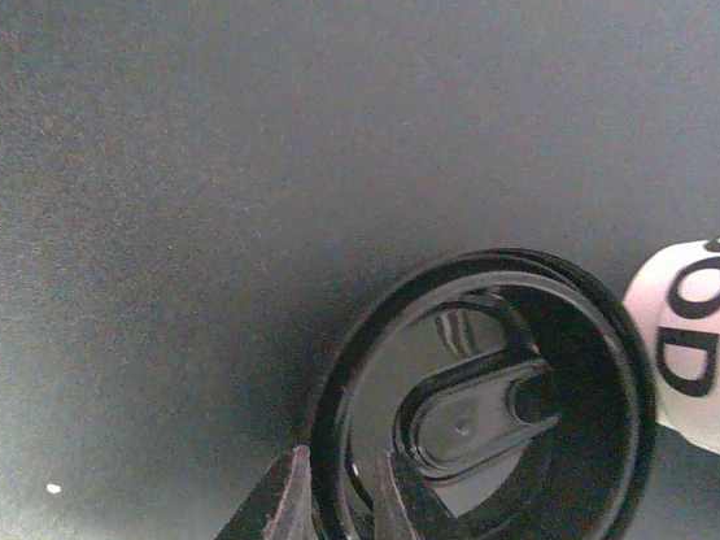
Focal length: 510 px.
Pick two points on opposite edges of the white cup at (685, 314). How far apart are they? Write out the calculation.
Physical size ≈ 5.7 cm
Edge pixels: (685, 243), (685, 438)
Size in pixels = 438 - 243 = 195 px
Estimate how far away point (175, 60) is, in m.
0.10
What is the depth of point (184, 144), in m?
0.10
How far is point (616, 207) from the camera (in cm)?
15.1
